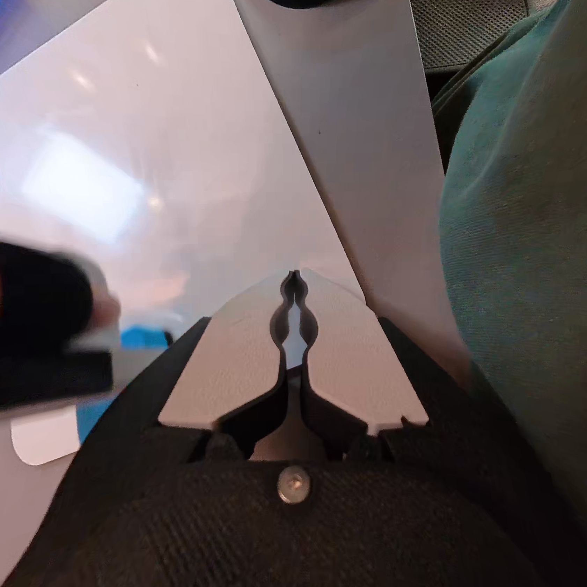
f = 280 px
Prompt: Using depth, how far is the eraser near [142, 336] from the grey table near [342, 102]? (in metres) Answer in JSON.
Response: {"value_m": 0.169}

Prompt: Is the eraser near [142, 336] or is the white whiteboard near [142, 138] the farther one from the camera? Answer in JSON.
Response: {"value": "white whiteboard"}

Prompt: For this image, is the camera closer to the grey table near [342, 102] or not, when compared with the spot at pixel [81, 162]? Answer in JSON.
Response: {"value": true}

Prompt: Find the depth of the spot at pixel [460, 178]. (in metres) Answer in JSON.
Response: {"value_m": 0.129}

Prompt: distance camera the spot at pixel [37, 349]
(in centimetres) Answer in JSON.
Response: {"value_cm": 7.3}

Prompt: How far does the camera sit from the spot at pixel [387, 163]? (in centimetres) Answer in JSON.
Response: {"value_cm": 14.8}

